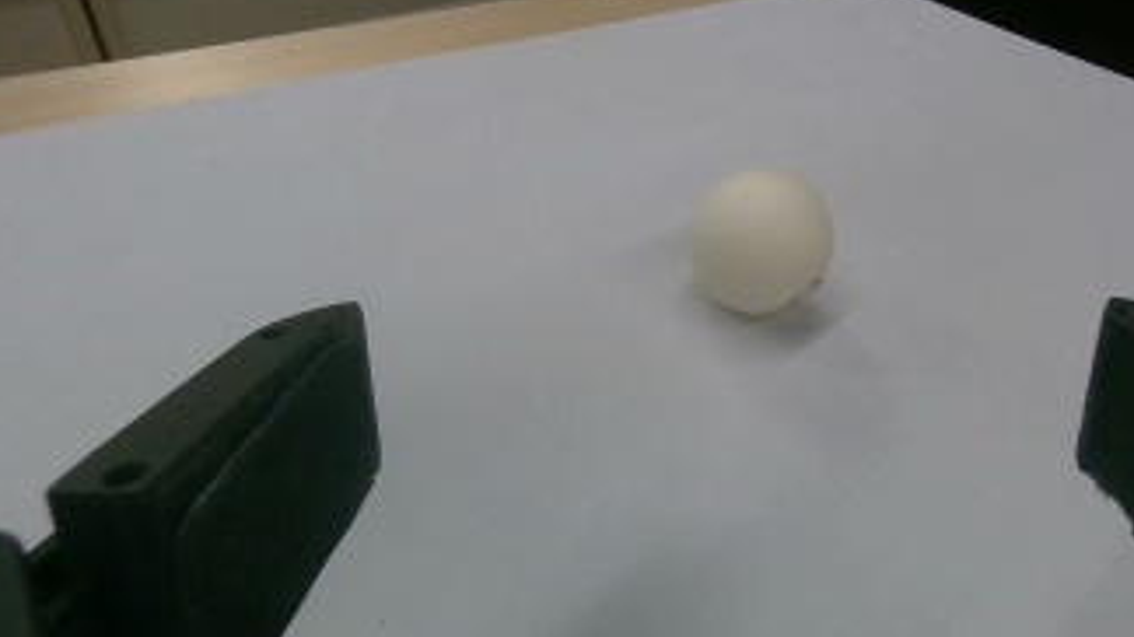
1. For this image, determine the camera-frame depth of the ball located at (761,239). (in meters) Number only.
0.193
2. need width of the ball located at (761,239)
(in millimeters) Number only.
37
